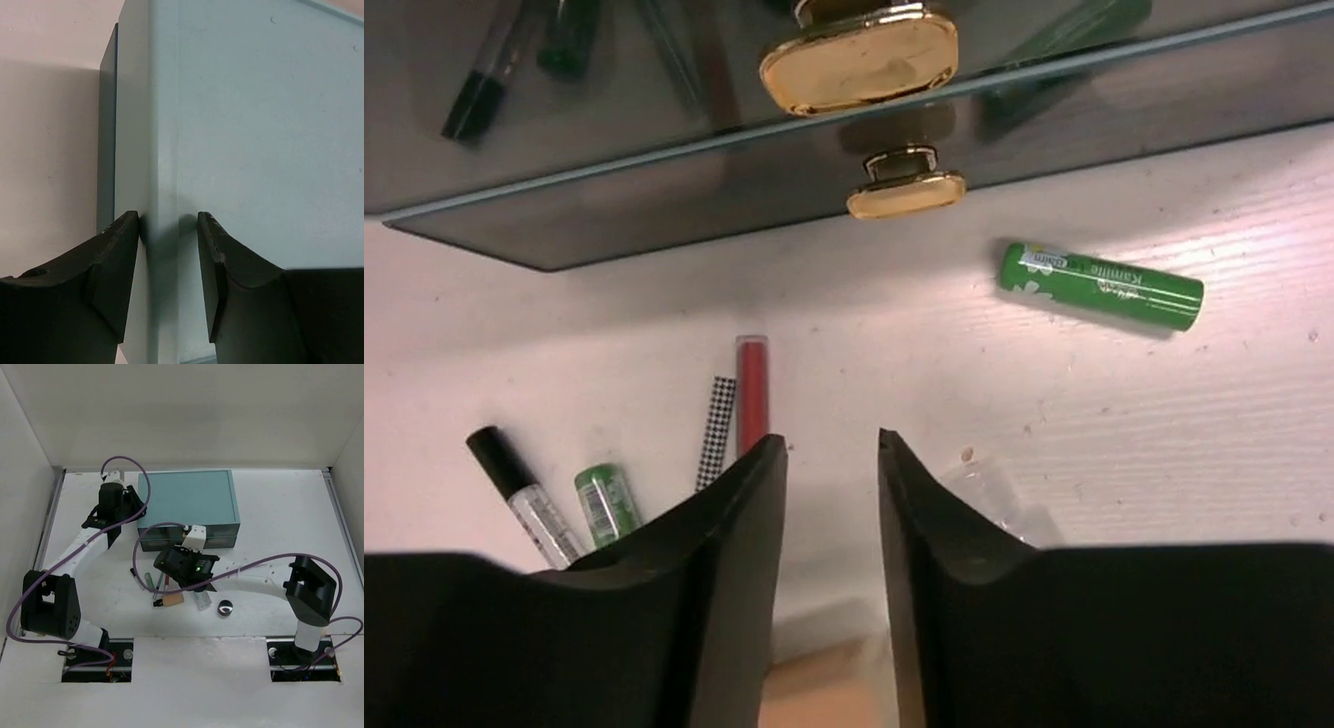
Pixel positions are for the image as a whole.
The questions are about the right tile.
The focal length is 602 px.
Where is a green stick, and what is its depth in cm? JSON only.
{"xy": [1100, 285], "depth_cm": 20.9}
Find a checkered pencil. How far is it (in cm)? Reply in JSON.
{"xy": [715, 430], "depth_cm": 24.7}
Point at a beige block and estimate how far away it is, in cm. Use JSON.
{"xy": [823, 690], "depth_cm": 20.6}
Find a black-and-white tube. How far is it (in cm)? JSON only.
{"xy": [524, 494], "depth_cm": 25.6}
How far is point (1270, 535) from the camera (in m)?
0.209
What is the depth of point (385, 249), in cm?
28.5
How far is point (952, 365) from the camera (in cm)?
23.2
